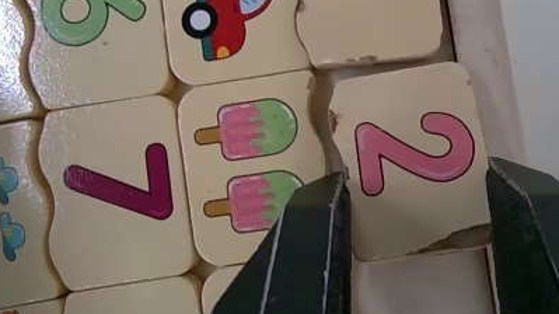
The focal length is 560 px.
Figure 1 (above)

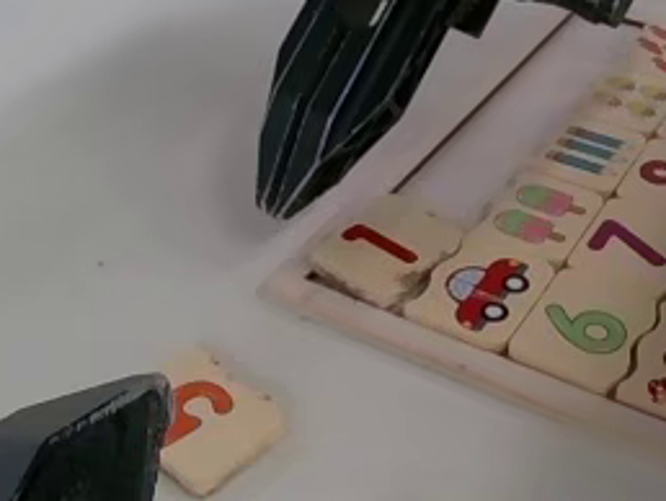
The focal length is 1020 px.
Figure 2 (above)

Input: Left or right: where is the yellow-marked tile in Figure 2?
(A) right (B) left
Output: A
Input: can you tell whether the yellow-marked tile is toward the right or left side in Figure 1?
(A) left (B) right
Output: A
